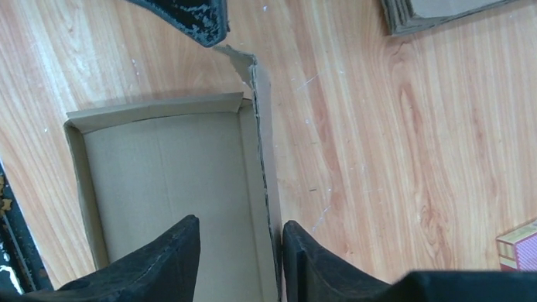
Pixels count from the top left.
Input: What's the spacing between the jaw tips and the box near column 528, row 247?
Output: 38.6 centimeters
